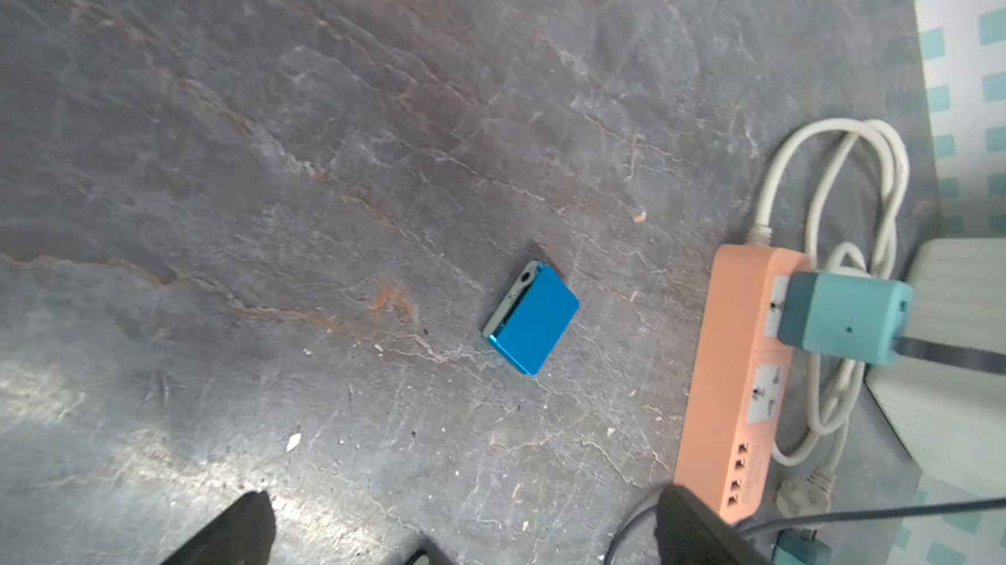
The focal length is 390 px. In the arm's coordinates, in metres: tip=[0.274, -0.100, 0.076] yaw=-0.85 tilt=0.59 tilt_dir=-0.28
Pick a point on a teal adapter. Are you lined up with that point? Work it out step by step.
Teal adapter: pixel (847, 313)
Where the gripper would land: (380, 413)
Gap right in the picture ≈ 0.231 m
Gap up in the picture ≈ 0.023 m
Picture right, in the arm's axes = (cos(yaw), sin(yaw)) = (cos(-0.85), sin(-0.85)) = (0.660, -0.751)
Picture up, in the arm's axes = (-sin(yaw), cos(yaw)) = (0.751, 0.660)
Move = gap right · picture right + gap up · picture up = 0.231 · (0.660, -0.751) + 0.023 · (0.751, 0.660) = (0.170, -0.158) m
Goal = tip + move = (0.274, -0.100) + (0.170, -0.158) = (0.444, -0.258) m
Distance to move = √(0.170² + (-0.158)²) = 0.232 m
Lined up (within 0.02 m)? 0.232 ≥ 0.02, so no
